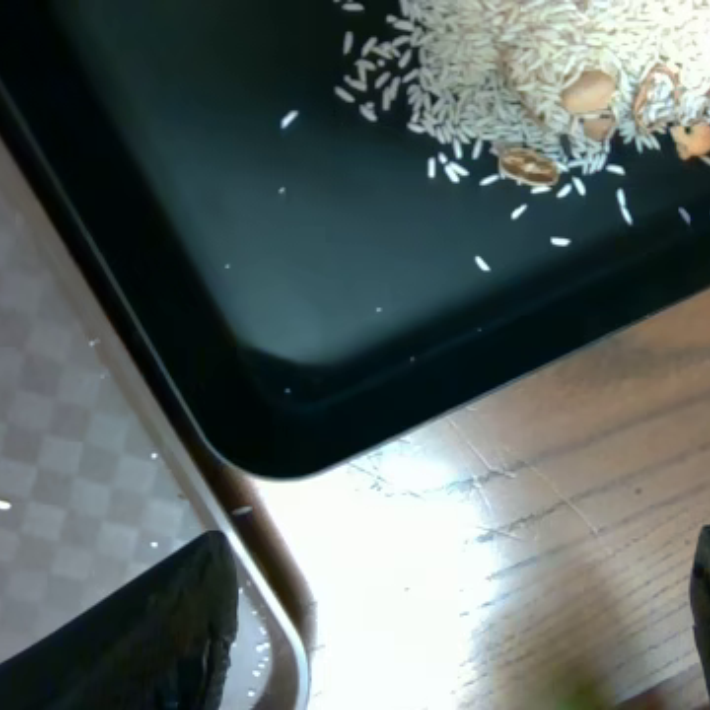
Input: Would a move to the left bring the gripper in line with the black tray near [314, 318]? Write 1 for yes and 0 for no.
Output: 1
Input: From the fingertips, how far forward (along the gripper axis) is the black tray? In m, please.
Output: 0.130
